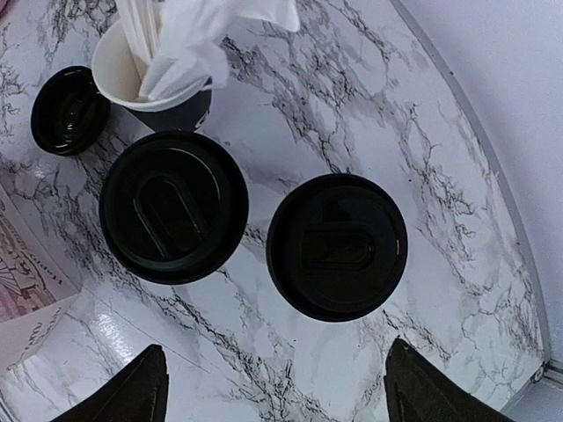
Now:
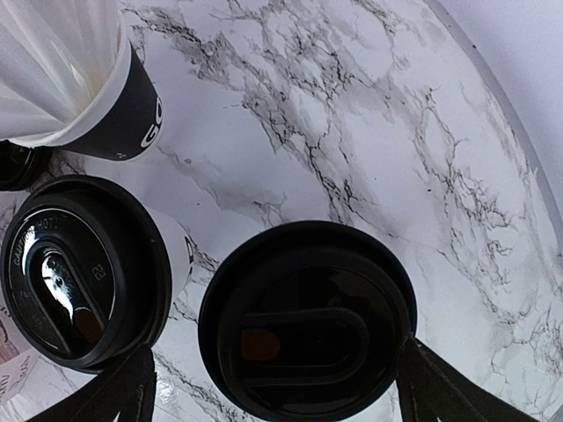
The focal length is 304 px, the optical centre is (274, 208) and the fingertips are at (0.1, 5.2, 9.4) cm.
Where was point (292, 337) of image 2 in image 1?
[335, 243]
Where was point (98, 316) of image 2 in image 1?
[200, 227]
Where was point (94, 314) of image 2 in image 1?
[195, 227]
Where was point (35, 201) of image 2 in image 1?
[145, 145]
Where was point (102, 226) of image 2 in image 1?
[211, 158]
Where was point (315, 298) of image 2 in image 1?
[348, 218]
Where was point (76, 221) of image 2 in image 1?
[187, 156]
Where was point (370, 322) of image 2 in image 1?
[381, 233]
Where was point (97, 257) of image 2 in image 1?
[203, 184]
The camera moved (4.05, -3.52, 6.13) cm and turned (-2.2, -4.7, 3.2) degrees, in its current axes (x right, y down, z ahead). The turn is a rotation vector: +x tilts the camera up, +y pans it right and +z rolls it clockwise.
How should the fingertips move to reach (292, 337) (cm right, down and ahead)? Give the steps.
Same point in image 1: (335, 243)
Lens distortion: small
With the camera's turn undone = (335, 243) rotated by (2.2, 4.7, -3.2) degrees = (363, 228)
Parallax in y = 228 − 337 = -109 px
Pixels from centre = 228 − 208 = 20 px
Depth = (focal length × move down − pixels from centre × move ahead) / parallax = (304 × (-3.52) − 20 × 6.13) / (-109) = (-1070.08 − 122.6) / (-109) = -1192.68 / (-109) = 10.9 cm
Right of the camera ≈ 0.7 cm
Down from the camera ≈ 4.9 cm
From the fingertips = (right, down, depth) − fingertips = (0.7, 4.9, 10.9) − (0.1, 5.2, 9.4) = (0.6, -0.3, 1.5) cm
Would closing now pinch that exact spot? no
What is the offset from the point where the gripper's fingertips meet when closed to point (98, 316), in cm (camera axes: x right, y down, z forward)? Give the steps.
Same point in image 1: (200, 227)
Lens distortion: too large to triangulate
Depth by eye ≈ 9.5 cm
Right of the camera ≈ -6.5 cm
Down from the camera ≈ 4.0 cm
From the fingertips = (right, down, depth) − fingertips = (-6.5, 4.0, 9.5) − (0.1, 5.2, 9.4) = (-6.6, -1.2, 0.1) cm
Would closing now pinch that exact spot? no
